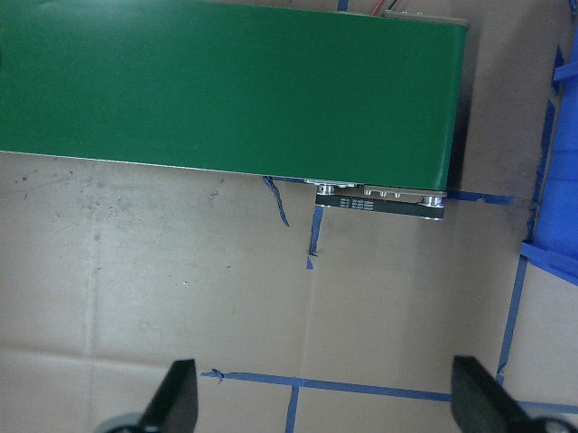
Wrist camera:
Prompt: The spot at x=332, y=43 — depth? Answer in a sentence.
Response: The spot at x=332, y=43 lies at roughly 38.1 cm from the camera.

Prompt: Distance from camera: which is greater, the spot at x=504, y=285 or the spot at x=165, y=117? Answer in a sentence.
Response: When the spot at x=504, y=285 and the spot at x=165, y=117 are compared by camera distance, the farther is the spot at x=504, y=285.

Prompt: What's farther from the viewpoint: the spot at x=541, y=147 or the spot at x=124, y=116? Answer in a sentence.
Response: Between the spot at x=541, y=147 and the spot at x=124, y=116, the object deeper in the scene is the spot at x=541, y=147.

Prompt: distance camera the spot at x=218, y=384
Answer in a sentence.
Response: In this image, the depth of the spot at x=218, y=384 is roughly 49.9 cm.

Prompt: Taking 70 cm as the threshold, is the spot at x=64, y=184 beyond it from the camera? (Y/N)
Response: N

